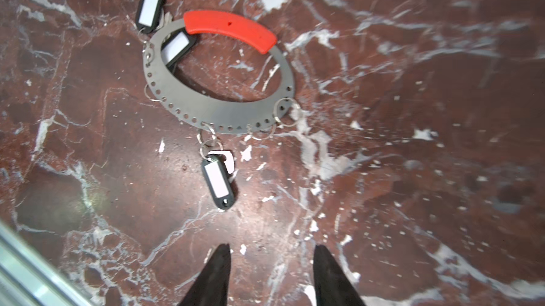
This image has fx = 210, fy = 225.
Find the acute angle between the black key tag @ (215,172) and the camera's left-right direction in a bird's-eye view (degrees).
68

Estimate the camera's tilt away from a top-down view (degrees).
11

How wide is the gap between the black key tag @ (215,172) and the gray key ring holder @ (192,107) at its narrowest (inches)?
0.8

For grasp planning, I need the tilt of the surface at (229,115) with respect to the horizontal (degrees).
5

